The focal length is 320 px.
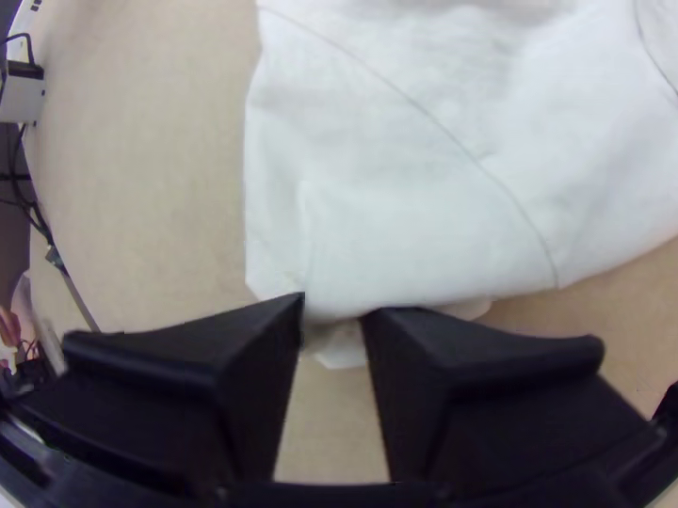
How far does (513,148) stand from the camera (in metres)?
0.081

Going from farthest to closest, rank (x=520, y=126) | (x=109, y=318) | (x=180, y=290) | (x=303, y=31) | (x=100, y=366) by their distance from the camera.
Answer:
(x=109, y=318) → (x=180, y=290) → (x=303, y=31) → (x=520, y=126) → (x=100, y=366)

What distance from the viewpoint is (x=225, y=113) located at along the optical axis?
5.03 inches

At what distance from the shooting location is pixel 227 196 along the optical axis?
135 mm

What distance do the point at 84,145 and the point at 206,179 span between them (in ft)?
0.478

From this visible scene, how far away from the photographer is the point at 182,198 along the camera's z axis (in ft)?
0.478

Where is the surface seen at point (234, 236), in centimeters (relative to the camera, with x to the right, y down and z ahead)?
(-4.6, -0.7, 13.8)

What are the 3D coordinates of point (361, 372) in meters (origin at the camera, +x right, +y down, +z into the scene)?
(0.009, 0.050, 0.129)

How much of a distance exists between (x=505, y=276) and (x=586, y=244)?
1.12 inches

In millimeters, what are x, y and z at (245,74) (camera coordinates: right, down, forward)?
(-41, -77, 121)

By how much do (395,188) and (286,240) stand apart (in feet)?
0.136

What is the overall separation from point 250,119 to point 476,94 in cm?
8.3

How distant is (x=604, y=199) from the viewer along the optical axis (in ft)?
0.233

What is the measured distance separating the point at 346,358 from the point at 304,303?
34 millimetres

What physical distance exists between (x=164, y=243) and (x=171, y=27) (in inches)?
4.88

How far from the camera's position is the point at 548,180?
77 mm

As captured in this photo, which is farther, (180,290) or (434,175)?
(180,290)

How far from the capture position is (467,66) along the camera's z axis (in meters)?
0.082

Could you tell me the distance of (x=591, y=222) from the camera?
0.074 m

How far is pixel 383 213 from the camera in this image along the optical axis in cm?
9.5

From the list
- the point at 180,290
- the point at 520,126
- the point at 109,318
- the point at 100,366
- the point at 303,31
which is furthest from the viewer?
the point at 109,318
